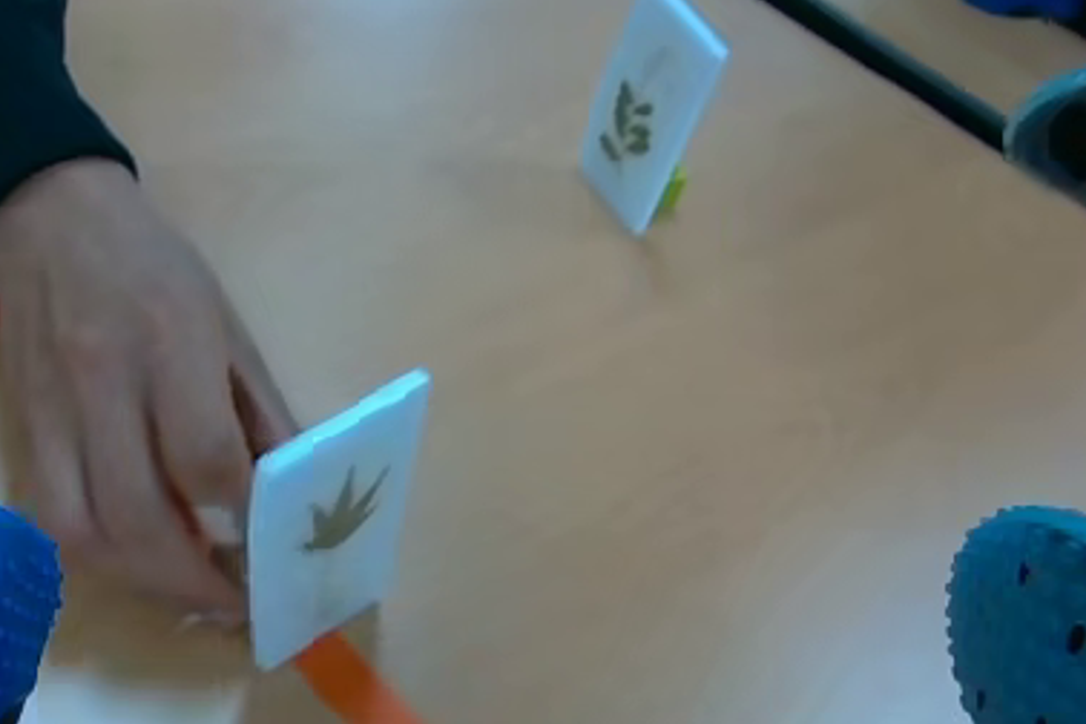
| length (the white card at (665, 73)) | 9.4 cm |
